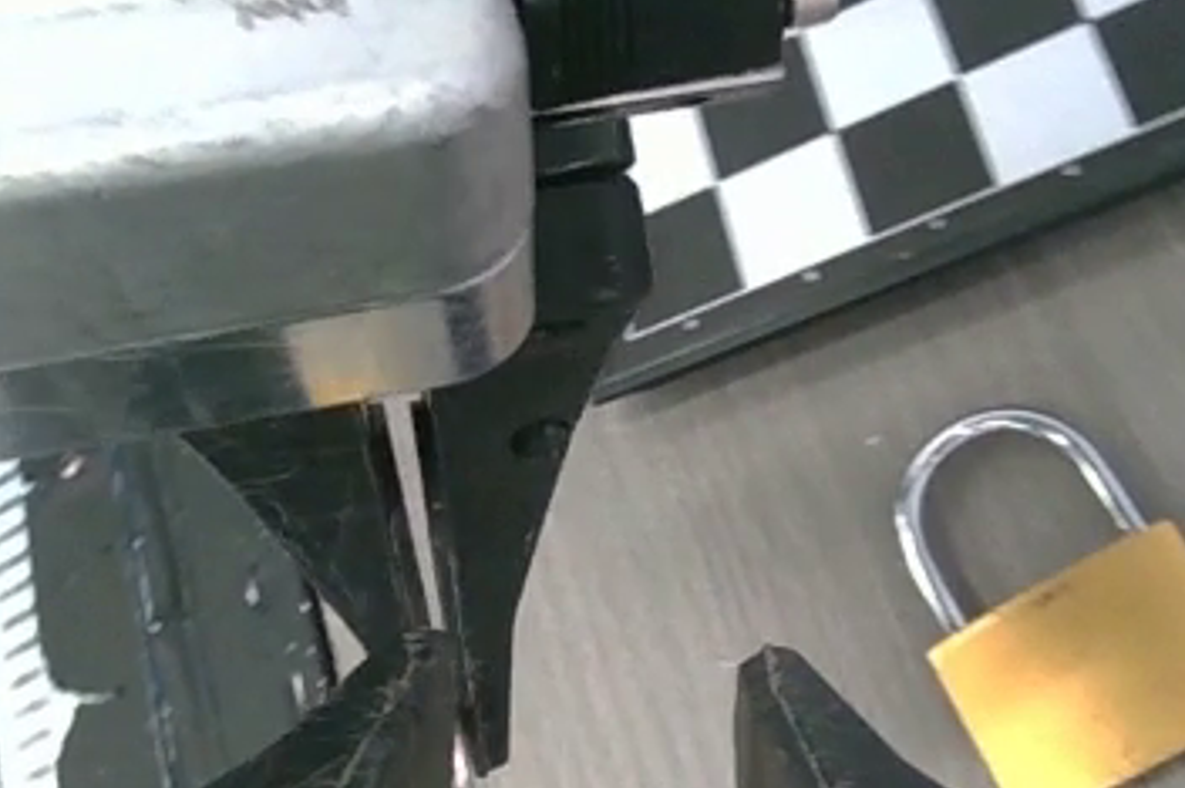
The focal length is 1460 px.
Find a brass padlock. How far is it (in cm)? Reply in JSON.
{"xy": [1102, 675], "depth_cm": 33.7}
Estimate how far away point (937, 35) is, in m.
0.40
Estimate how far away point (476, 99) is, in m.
0.08
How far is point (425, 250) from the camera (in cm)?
8.4
